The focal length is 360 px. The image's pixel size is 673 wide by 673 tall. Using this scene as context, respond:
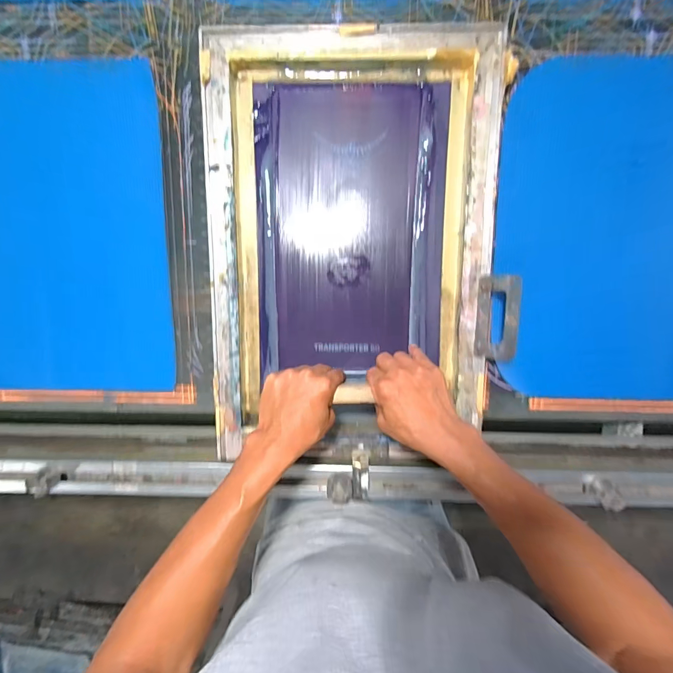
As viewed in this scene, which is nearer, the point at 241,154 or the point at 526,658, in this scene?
the point at 526,658

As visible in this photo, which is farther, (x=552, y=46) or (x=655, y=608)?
(x=552, y=46)

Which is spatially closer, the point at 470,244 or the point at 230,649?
the point at 230,649

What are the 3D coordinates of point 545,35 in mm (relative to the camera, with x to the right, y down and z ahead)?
(272, -392, 471)

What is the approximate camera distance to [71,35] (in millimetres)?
490

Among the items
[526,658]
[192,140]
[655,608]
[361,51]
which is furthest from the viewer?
[192,140]

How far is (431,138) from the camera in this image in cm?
49.6

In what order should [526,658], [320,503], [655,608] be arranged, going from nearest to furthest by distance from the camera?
[526,658], [655,608], [320,503]

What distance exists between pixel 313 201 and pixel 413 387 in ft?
0.978

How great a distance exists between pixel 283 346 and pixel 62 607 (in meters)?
1.342

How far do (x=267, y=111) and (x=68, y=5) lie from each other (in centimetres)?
29.5

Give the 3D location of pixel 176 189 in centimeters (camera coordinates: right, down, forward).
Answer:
(-22.9, -21.0, 52.0)

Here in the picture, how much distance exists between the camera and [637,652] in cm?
28.2

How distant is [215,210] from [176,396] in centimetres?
28.6

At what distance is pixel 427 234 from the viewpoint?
0.518 meters

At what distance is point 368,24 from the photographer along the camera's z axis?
46.5 centimetres

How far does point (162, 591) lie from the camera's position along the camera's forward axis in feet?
1.057

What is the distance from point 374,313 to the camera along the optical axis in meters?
0.537

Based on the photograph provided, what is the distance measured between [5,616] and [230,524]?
4.518 ft

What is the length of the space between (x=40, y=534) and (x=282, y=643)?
165.7cm

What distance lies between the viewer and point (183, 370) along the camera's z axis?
557 mm

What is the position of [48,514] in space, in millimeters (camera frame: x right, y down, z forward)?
(-1082, 669, 1361)

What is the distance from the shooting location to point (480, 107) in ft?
1.528
